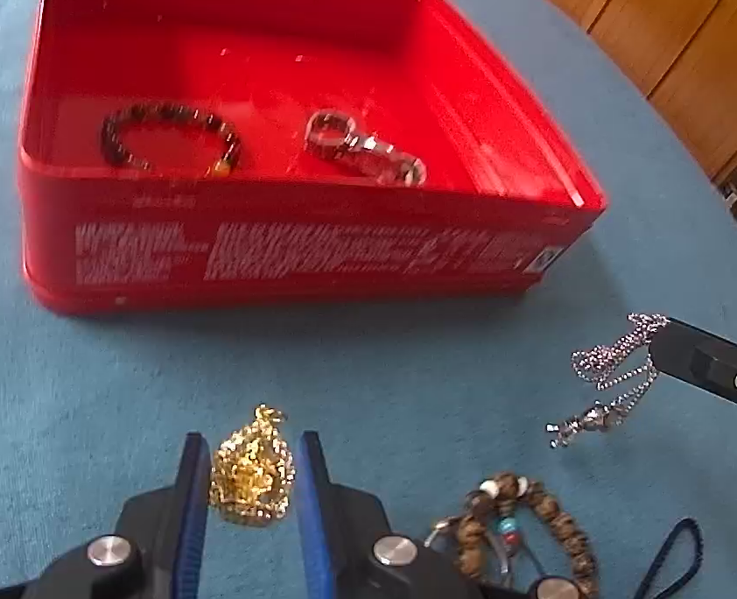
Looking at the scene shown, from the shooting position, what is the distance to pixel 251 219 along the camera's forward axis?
0.530ft

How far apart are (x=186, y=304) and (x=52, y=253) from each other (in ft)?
0.18

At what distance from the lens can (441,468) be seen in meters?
0.20

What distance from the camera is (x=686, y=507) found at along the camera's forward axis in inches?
10.45

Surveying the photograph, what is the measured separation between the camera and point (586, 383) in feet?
0.89

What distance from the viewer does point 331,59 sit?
1.124 ft

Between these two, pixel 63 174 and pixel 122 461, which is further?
pixel 122 461

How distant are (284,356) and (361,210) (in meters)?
0.06

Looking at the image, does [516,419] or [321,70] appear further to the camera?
[321,70]

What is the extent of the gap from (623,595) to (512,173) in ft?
0.76

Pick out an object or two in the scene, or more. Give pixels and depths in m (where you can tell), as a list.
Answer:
- dark cord [670, 570]
- brown bead bracelet [545, 510]
- red tin [302, 264]: 0.191 m

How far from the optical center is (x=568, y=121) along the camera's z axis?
1.555 ft

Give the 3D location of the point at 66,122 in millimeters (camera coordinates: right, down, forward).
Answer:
(-138, -87, 216)

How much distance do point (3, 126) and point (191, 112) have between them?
94 millimetres

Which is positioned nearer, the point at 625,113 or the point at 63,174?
the point at 63,174

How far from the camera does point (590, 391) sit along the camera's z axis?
0.27 meters

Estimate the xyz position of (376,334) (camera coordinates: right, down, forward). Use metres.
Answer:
(0.004, 0.015, 0.224)

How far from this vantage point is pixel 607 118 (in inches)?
21.38
